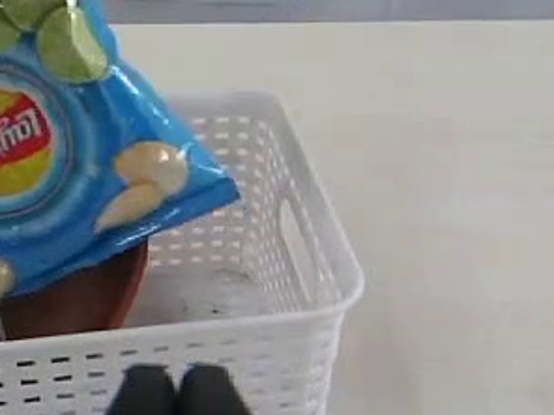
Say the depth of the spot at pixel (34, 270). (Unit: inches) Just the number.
13
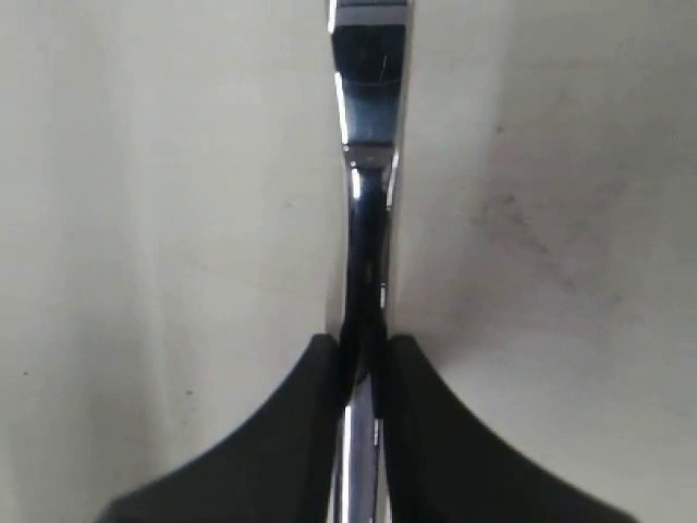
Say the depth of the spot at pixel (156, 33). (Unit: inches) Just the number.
5
